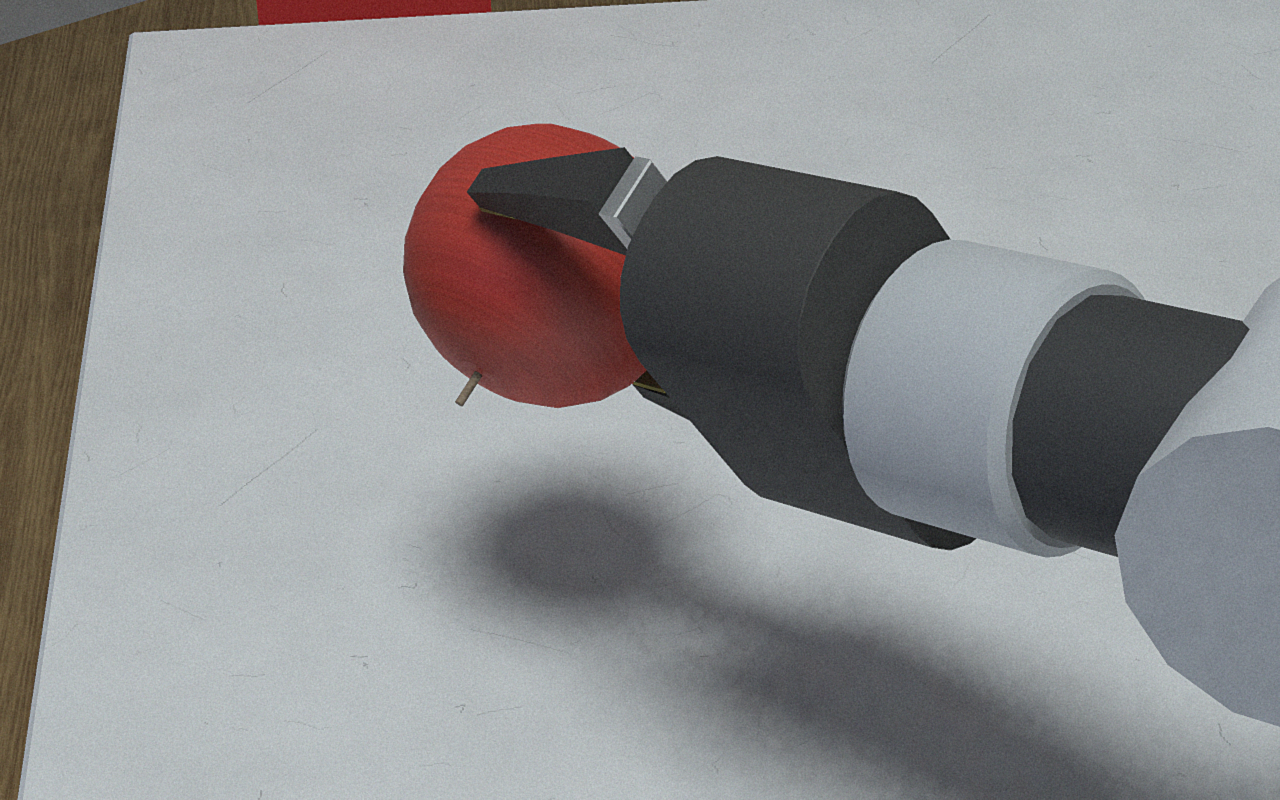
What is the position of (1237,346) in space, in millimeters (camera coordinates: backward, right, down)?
(-652, 131, -12)

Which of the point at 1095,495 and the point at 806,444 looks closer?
the point at 1095,495

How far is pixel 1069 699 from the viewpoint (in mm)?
858

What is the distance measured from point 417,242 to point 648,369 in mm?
95

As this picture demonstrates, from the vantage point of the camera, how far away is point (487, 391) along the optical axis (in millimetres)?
999

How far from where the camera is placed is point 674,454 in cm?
96.5

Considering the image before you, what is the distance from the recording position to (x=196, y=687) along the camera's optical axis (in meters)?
0.873

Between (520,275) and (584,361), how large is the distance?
3.0cm

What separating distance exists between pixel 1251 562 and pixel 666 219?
0.177 m

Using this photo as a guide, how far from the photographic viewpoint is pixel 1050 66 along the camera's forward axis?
1.183 metres

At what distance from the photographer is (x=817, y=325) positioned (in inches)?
27.32

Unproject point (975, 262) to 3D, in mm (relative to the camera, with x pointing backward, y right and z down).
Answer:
(-700, 79, -32)

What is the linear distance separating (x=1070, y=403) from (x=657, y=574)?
0.881 feet

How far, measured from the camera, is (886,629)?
887 mm

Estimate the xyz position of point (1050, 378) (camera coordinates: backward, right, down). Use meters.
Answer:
(-0.670, 0.093, -0.005)

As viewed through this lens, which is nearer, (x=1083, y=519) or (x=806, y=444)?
(x=1083, y=519)

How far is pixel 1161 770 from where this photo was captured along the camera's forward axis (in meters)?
0.832

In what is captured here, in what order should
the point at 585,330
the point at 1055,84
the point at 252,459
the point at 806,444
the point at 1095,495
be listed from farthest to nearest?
the point at 1055,84 > the point at 252,459 > the point at 585,330 > the point at 806,444 > the point at 1095,495

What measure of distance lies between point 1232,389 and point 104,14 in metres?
2.748

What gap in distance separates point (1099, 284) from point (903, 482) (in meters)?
0.065

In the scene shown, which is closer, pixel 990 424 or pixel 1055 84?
pixel 990 424

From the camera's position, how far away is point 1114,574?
0.907 metres

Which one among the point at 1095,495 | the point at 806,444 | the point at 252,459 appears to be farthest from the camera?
the point at 252,459
